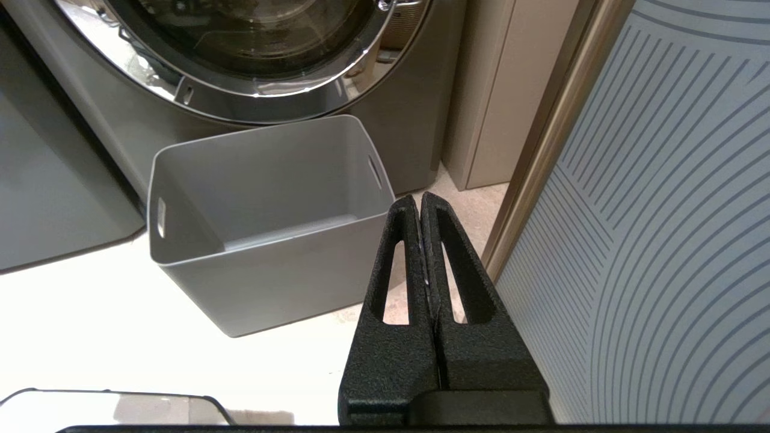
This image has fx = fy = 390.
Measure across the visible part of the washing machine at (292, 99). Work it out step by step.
Actual span ≈ 65.4 cm
Opposite edges: (71, 99), (449, 99)
Apparent span = 449 - 71 = 378 px
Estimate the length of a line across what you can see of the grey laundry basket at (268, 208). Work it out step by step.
Actual span ≈ 36.6 cm
Opposite edges: (253, 129), (291, 321)
Apparent span = sqrt((291 - 253)^2 + (321 - 129)^2) = 196 px
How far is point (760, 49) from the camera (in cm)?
23.4
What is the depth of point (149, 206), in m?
0.579
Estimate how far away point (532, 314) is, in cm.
59.4
